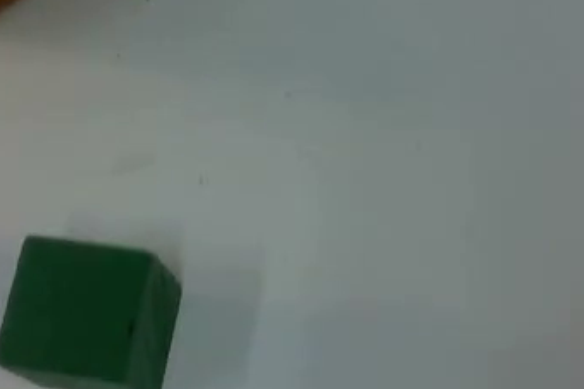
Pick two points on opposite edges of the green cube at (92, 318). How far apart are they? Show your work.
True size ~ 6.2 cm
Edge pixels: (8, 301), (171, 334)
Size in pixels = sqrt((171 - 8)**2 + (334 - 301)**2) = 166 px
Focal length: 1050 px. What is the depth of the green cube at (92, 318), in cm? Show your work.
Depth = focal length * true size / size in pixels = 1050 * 6.2 / 166 = 39.2 cm
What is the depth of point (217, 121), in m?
0.44
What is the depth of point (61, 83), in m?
0.46
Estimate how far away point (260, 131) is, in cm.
43.9
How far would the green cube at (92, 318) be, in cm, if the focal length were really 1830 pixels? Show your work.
Depth = focal length * true size / size in pixels = 1830 * 6.2 / 166 = 68.3 cm
